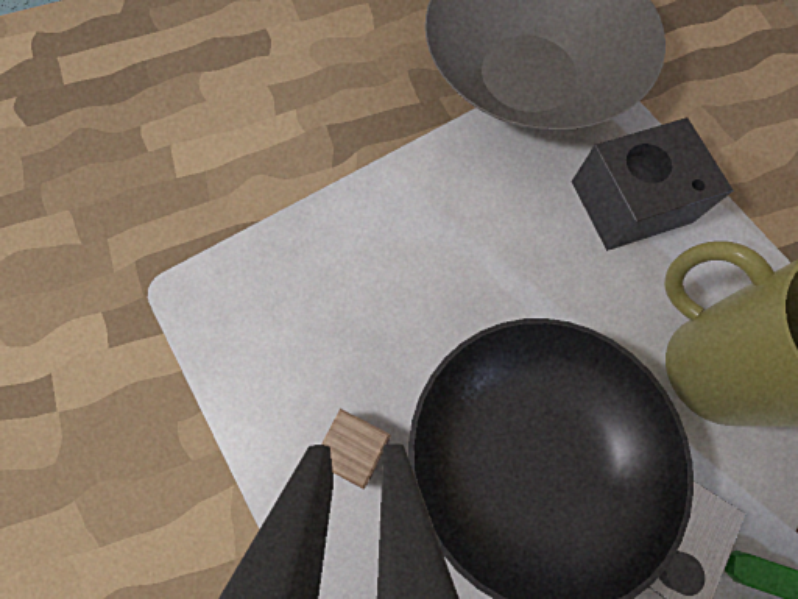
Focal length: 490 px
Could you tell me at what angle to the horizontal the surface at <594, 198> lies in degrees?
90°

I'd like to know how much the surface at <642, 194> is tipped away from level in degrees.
0°

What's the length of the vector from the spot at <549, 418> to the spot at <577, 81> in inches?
10.0 in

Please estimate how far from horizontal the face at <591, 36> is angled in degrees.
37°

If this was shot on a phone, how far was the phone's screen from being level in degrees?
18°

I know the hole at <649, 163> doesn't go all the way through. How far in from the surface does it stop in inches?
0.5 in

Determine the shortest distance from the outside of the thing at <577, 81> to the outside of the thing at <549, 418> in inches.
4.9 in

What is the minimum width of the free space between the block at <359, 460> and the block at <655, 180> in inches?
7.4 in

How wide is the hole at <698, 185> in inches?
0.3 in

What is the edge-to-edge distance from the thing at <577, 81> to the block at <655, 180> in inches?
0.5 in

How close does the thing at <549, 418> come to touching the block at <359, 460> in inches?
0.5 in

